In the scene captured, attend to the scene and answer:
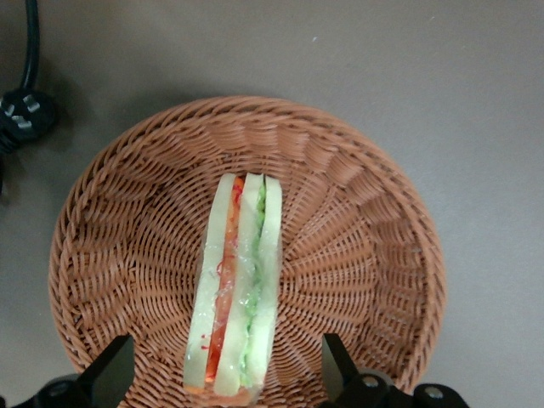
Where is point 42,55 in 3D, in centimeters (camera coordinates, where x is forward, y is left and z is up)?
(26.3, 18.6, 12.2)

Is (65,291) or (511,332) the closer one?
(65,291)

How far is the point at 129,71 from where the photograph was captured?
26.4 cm

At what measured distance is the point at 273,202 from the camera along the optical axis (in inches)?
9.62

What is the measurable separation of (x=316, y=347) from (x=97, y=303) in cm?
19.1

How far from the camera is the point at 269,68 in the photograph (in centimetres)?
26.2

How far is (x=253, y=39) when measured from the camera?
0.26 m

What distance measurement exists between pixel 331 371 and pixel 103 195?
19.8cm

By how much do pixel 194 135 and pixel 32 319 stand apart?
246mm

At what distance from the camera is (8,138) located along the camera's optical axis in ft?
0.85

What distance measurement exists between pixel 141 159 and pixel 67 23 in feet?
0.43

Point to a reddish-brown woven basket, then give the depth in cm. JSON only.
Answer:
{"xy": [356, 254], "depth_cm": 27.5}

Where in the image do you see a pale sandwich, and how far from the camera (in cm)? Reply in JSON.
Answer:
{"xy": [236, 285], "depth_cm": 20.3}

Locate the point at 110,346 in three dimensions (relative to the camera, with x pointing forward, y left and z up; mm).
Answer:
(127, 63, -54)

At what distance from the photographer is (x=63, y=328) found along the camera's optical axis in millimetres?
250

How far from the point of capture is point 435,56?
0.842 feet

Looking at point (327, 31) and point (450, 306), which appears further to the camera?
point (450, 306)

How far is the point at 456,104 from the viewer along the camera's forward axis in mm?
263
